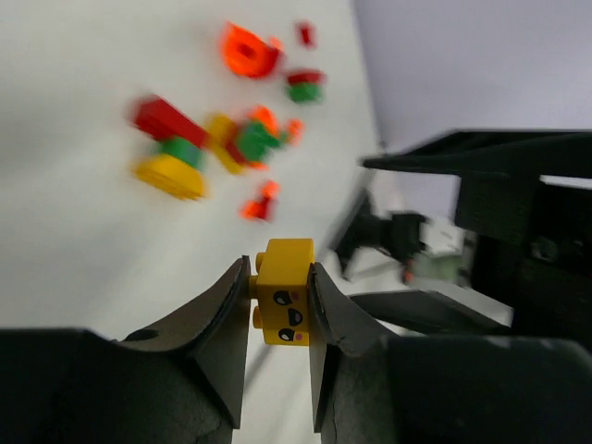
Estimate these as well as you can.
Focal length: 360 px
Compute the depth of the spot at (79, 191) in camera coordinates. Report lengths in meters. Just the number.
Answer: 0.268
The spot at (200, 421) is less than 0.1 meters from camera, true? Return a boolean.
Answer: True
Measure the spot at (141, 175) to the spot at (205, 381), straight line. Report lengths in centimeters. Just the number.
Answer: 26.9
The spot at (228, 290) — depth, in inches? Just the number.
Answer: 4.2
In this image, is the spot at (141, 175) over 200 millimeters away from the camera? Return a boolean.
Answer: True
